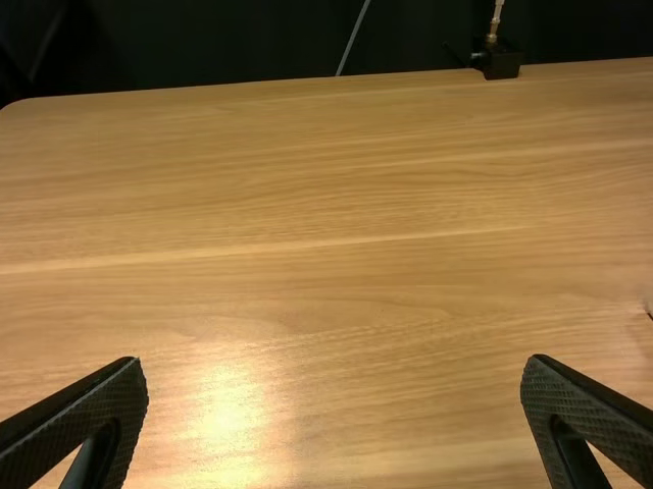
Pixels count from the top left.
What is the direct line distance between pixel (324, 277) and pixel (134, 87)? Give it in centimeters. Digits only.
49.3
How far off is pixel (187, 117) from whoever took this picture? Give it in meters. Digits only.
0.490
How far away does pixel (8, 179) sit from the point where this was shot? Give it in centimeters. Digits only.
40.1
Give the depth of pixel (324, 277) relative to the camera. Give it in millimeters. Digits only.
287
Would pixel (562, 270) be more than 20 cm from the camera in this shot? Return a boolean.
true
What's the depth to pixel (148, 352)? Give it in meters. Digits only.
0.245
